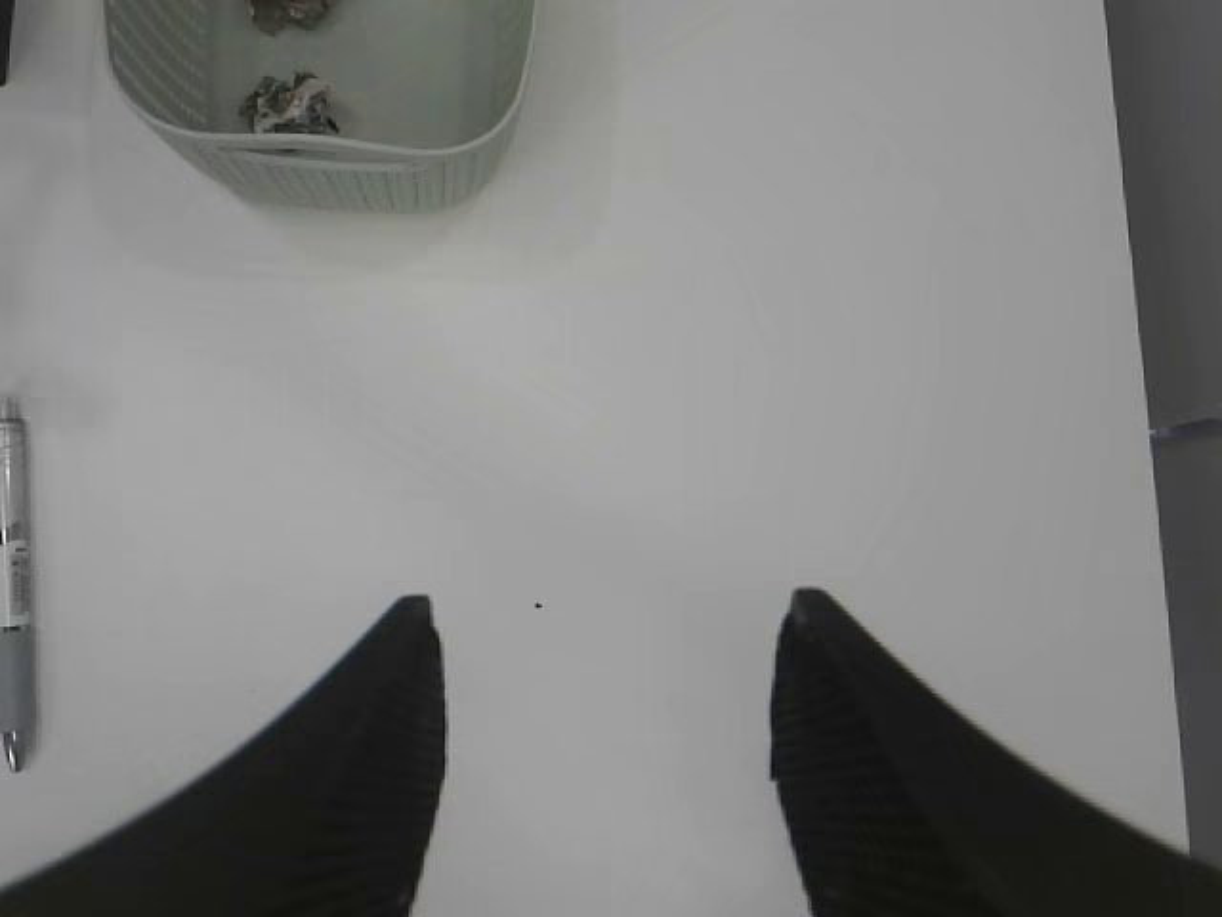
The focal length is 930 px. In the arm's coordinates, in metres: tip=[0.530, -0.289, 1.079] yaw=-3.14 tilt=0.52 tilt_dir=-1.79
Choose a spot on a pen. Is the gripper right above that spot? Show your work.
Pen: pixel (14, 472)
Where the gripper would land: (511, 532)
Gap right in the image ≈ -0.201 m
Gap up in the image ≈ 0.028 m
Image right, in the arm's axes = (cos(yaw), sin(yaw)) = (cos(-3.14), sin(-3.14)) = (-1.000, -0.002)
Image up, in the arm's axes = (-sin(yaw), cos(yaw)) = (0.002, -1.000)
Move = gap right × image right + gap up × image up = -0.201 × (-1.000, -0.002) + 0.028 × (0.002, -1.000) = (0.201, -0.028) m
Target = tip + move = (0.530, -0.289) + (0.201, -0.028) = (0.731, -0.317) m
Distance to move = √(0.201² + (-0.028)²) = 0.203 m
Lined up (within 0.02 m)? 0.203 ≥ 0.02, so no
